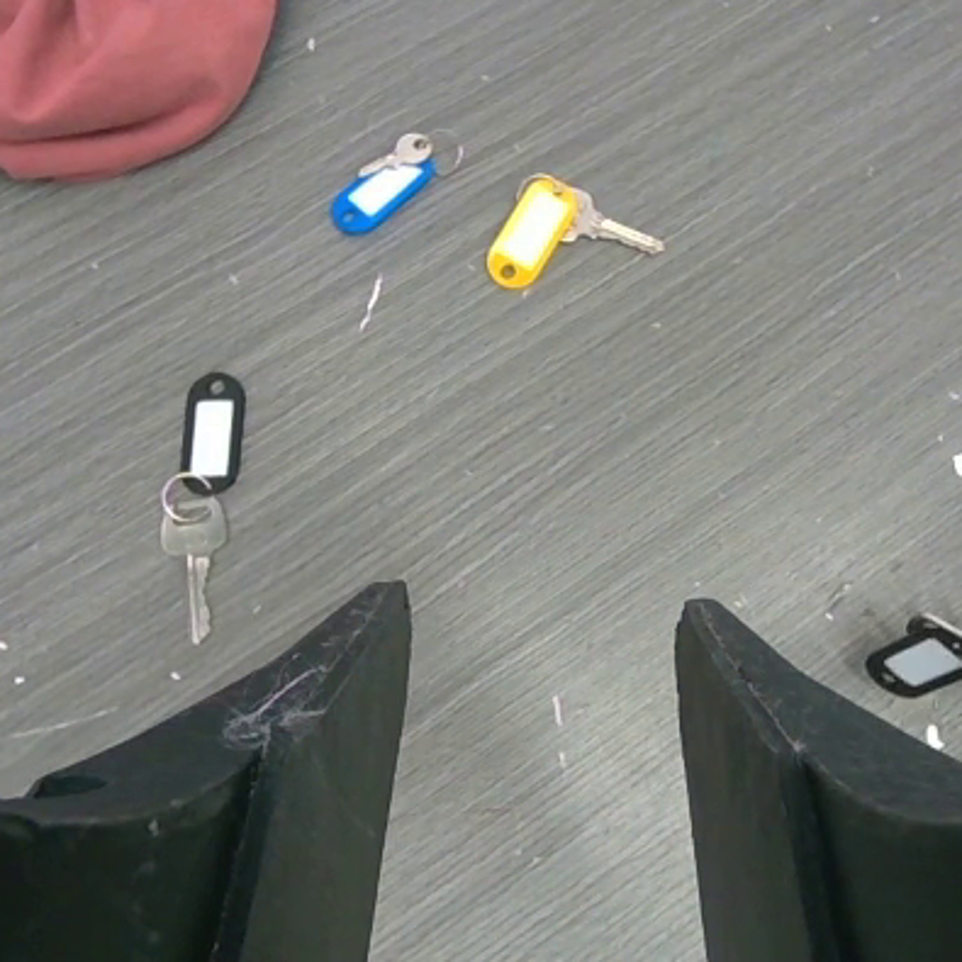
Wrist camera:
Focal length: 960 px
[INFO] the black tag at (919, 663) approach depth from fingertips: 84 mm
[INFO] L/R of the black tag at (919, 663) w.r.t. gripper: right
